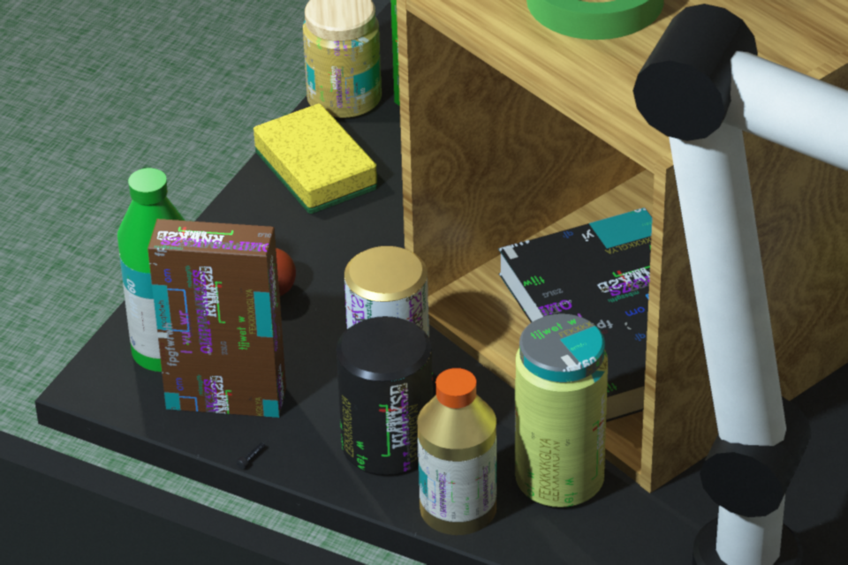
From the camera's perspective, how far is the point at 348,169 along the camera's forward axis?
239.5cm

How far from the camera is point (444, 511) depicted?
6.828 feet

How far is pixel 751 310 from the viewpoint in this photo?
1.86 metres

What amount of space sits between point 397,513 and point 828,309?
38.3 centimetres

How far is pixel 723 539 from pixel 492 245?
0.41 m

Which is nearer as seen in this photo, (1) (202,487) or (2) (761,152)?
(2) (761,152)

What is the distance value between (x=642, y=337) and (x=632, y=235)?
0.13m

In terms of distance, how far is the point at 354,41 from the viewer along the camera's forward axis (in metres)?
2.44

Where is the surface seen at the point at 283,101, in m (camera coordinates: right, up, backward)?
(-0.200, 0.258, -3.868)

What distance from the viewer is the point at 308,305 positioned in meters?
2.30

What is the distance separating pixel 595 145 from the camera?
2343mm

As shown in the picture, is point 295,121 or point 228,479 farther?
point 295,121

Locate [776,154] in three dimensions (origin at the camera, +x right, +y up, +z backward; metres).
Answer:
(0.260, 0.094, -1.999)

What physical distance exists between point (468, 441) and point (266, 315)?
0.20m

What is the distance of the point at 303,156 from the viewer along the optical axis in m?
2.41

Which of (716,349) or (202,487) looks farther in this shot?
(202,487)

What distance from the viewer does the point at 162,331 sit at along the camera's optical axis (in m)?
2.15
